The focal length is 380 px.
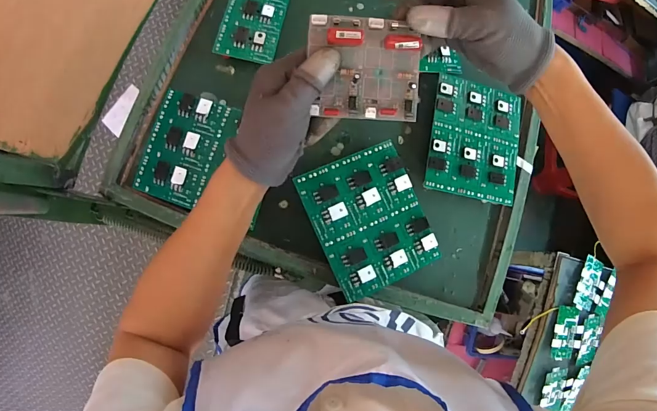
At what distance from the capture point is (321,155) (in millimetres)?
497

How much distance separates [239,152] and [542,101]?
0.25 m

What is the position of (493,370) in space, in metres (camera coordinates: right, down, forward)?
(0.494, 0.512, 1.018)

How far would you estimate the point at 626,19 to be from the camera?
1109 millimetres

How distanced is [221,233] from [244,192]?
0.04 m

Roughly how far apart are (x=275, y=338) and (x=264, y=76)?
206 mm

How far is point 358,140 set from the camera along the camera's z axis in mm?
489

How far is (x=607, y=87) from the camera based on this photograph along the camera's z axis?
1.29 m

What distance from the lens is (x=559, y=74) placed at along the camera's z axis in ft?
0.80

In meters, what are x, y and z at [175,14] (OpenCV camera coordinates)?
(-0.204, -0.244, 0.427)

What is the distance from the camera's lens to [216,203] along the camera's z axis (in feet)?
1.00

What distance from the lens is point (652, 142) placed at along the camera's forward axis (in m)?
0.85

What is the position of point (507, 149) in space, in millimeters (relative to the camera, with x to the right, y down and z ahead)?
(245, -75, 482)

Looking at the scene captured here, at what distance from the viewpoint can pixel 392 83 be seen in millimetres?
286

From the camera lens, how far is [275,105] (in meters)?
0.27

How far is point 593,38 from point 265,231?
4.960ft
